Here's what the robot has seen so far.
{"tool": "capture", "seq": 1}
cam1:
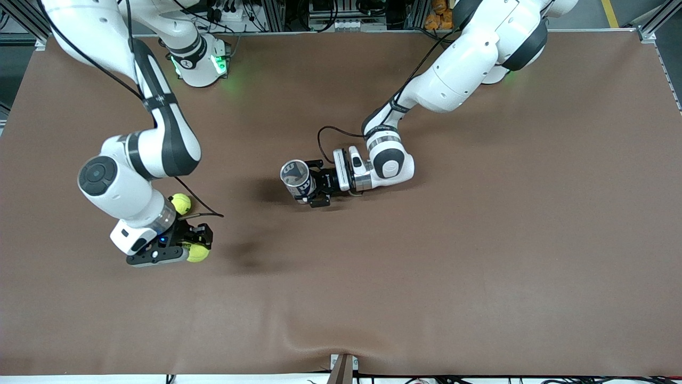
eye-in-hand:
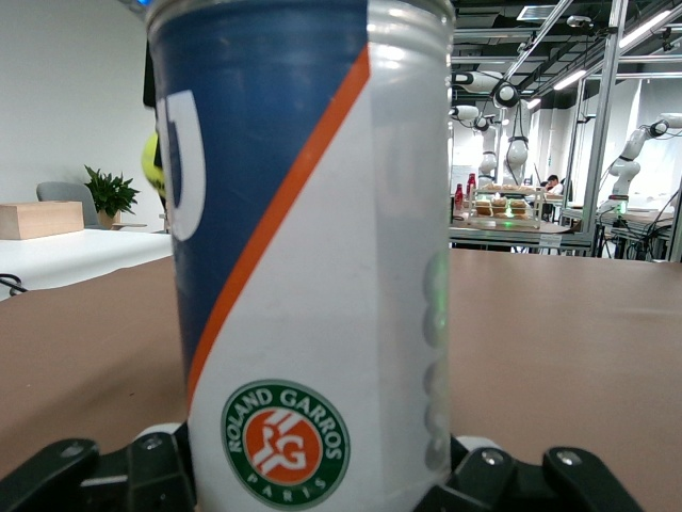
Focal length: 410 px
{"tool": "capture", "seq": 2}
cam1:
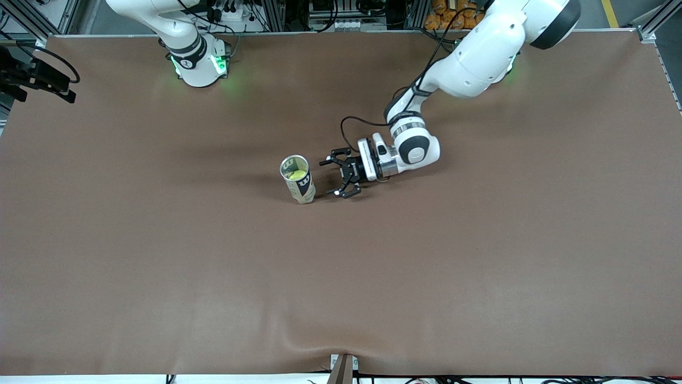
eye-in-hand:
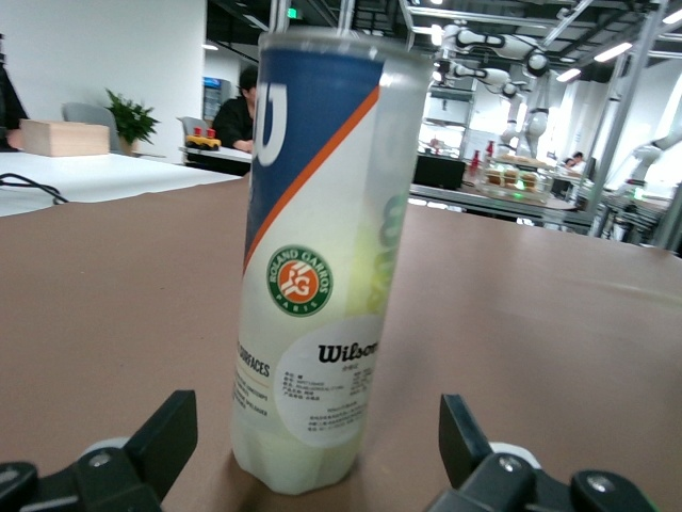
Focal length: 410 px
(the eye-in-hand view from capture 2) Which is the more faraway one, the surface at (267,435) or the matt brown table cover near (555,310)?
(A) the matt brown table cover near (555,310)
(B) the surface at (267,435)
(A)
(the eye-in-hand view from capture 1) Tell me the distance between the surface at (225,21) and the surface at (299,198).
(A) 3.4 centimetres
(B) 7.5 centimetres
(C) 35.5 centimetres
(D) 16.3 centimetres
(A)
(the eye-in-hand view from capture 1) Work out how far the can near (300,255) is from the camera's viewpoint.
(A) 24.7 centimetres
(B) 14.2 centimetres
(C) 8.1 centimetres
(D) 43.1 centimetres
(C)
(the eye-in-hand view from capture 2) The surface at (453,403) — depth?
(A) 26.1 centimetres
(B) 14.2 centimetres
(B)
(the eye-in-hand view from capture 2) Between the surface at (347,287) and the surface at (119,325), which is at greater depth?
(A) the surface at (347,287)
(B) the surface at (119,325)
(B)
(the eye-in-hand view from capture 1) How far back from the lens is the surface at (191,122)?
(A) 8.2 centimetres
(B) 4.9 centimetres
(A)
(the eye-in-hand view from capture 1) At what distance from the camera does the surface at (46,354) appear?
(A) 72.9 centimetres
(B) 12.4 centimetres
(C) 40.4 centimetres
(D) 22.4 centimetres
(C)
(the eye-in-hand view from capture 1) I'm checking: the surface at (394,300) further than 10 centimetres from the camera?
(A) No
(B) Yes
(A)
